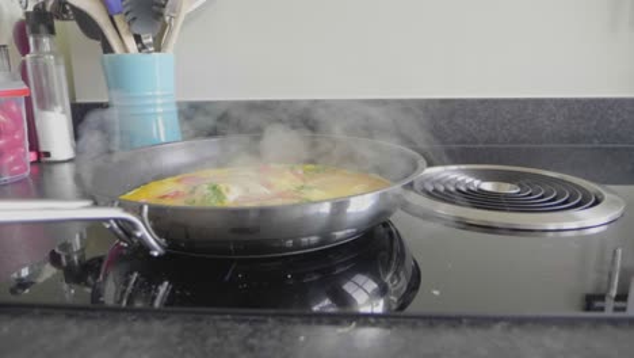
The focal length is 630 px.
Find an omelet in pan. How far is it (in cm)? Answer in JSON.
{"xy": [256, 186], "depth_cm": 59.4}
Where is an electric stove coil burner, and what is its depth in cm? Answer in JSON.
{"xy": [514, 198], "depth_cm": 58.7}
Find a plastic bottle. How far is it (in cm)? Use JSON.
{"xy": [49, 90], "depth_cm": 75.2}
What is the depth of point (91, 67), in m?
0.838
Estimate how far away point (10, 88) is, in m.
0.676
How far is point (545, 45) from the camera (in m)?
0.765
